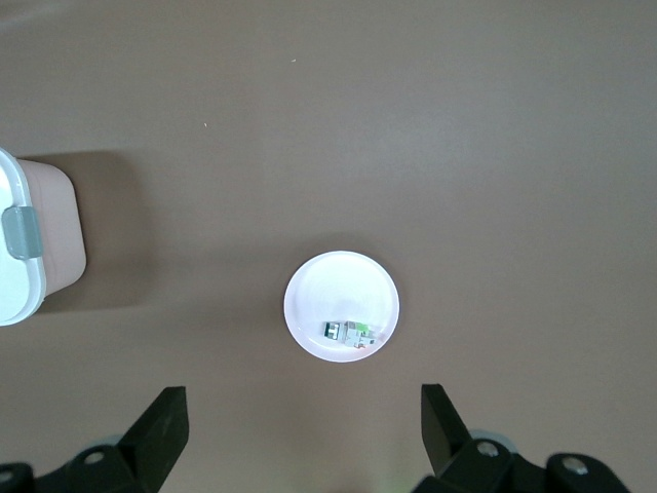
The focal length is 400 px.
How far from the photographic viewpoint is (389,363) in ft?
2.194

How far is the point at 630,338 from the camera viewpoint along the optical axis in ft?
2.132

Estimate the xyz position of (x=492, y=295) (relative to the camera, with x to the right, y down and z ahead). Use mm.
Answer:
(264, 77, 646)

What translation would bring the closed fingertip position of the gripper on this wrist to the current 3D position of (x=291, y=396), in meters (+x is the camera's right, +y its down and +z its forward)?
(-0.057, 0.197, 0.519)

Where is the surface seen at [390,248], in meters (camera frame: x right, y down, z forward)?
(0.096, 0.000, 0.639)

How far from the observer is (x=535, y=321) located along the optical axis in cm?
65.1

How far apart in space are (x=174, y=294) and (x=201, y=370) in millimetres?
140

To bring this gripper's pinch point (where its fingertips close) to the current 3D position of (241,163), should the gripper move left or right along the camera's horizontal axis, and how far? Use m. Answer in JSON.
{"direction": "left", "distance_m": 0.129}

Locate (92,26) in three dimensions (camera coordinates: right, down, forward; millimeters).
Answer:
(-363, -339, 601)

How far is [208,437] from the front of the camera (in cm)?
69.9

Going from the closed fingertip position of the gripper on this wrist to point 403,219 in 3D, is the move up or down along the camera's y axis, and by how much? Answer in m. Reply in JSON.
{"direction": "up", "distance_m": 0.105}

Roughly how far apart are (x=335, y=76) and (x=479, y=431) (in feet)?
2.077

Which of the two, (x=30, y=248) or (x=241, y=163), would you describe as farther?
(x=241, y=163)

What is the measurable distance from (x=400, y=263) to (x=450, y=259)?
79 millimetres

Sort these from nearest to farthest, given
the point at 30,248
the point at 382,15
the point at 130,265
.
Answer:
the point at 30,248 < the point at 382,15 < the point at 130,265

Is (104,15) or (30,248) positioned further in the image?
(104,15)

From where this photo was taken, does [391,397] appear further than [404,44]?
Yes

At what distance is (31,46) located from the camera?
1.996ft

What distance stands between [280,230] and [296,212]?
3.9 cm

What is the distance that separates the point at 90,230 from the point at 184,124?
235mm

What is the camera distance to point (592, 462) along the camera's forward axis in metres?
0.095

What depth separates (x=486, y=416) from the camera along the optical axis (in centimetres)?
67.8

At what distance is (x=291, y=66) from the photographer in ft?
1.973

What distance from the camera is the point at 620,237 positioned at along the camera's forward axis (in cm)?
62.5

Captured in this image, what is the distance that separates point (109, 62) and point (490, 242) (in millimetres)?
660

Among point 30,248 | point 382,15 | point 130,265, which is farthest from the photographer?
point 130,265

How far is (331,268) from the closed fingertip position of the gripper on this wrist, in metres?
0.477
